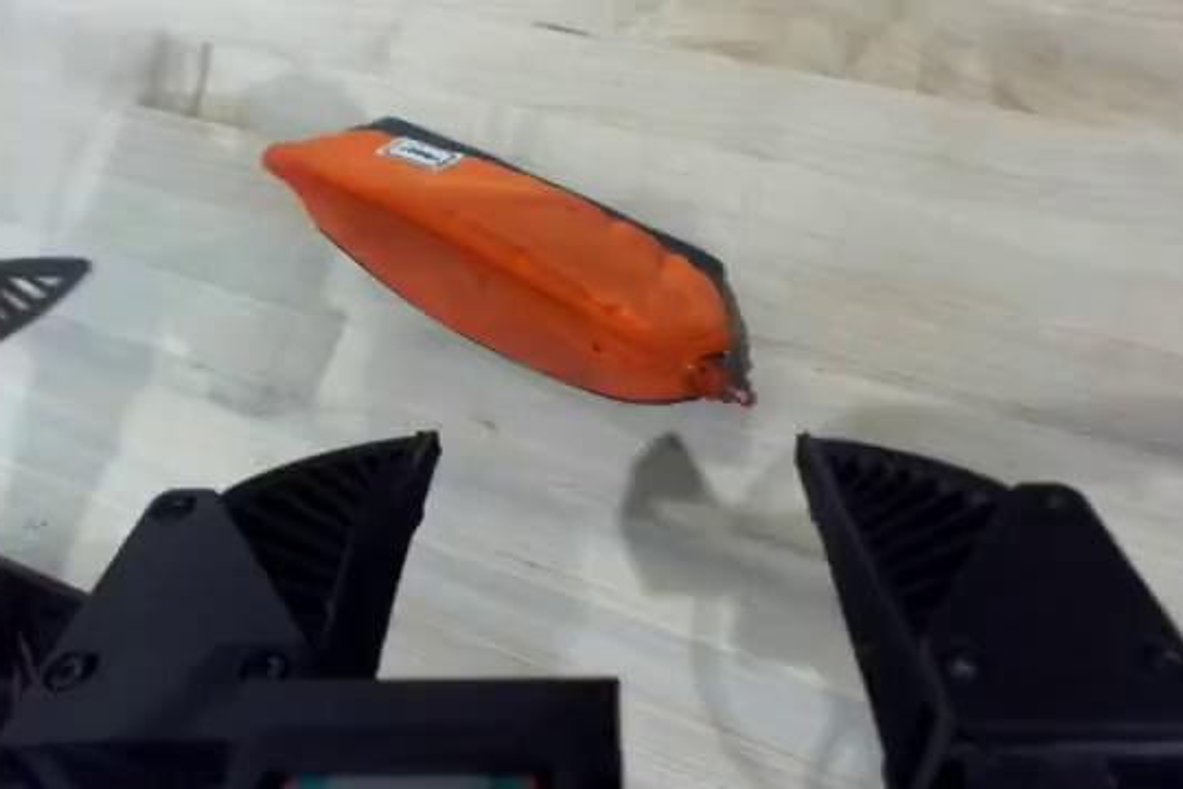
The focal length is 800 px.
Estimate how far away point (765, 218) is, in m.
0.394
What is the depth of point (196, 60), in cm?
47.4
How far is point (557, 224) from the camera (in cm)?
34.4
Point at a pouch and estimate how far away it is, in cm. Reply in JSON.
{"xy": [515, 261], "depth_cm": 32.9}
